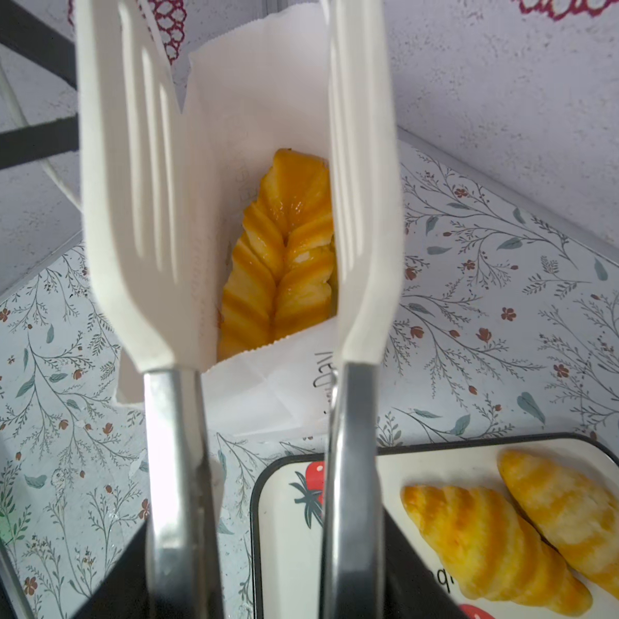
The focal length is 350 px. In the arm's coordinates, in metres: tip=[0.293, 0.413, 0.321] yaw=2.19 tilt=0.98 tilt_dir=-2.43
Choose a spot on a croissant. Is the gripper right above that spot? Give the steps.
Croissant: pixel (495, 555)
Where the gripper would land: (307, 504)
Offset right in the image ≈ 0.150 m
Offset up in the image ≈ -0.036 m
Image right, in the arm's axes = (cos(yaw), sin(yaw)) = (cos(2.19), sin(2.19)) = (-0.580, 0.814)
Image up, in the arm's axes = (-sin(yaw), cos(yaw)) = (-0.814, -0.580)
Move = offset right · image right + offset up · image up = 0.150 · (-0.580, 0.814) + (-0.036) · (-0.814, -0.580) = (-0.058, 0.143) m
Target = tip + move = (0.293, 0.413) + (-0.058, 0.143) = (0.235, 0.556) m
Length of the move = √((-0.058)² + 0.143²) = 0.154 m
Lined up (within 0.02 m)? 0.154 ≥ 0.02, so no
